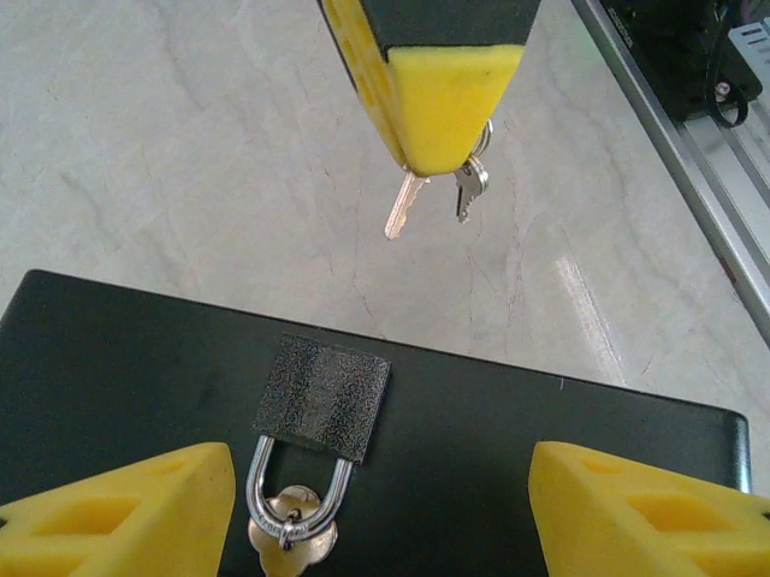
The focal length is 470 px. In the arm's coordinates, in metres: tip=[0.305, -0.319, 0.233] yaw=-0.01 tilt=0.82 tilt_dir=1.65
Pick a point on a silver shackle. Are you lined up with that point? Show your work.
Silver shackle: at (298, 481)
Going straight down, the gripper lands at: (395, 468)
Error right in the picture ≈ -0.027 m
Error up in the picture ≈ -0.003 m
Picture right, in the arm's axes = (cos(yaw), sin(yaw)) = (cos(-0.01), sin(-0.01)) = (1.000, -0.010)
Picture up, in the arm's axes = (-sin(yaw), cos(yaw)) = (0.010, 1.000)
Move = error right × picture right + error up × picture up = -0.027 × (1.000, -0.010) + (-0.003) × (0.010, 1.000) = (-0.027, -0.003) m
Target = tip + move = (0.305, -0.319) + (-0.027, -0.003) = (0.278, -0.322) m
Length of the move = √((-0.027)² + (-0.003)²) = 0.027 m
Lined up (within 0.02 m)? 0.027 ≥ 0.02, so no
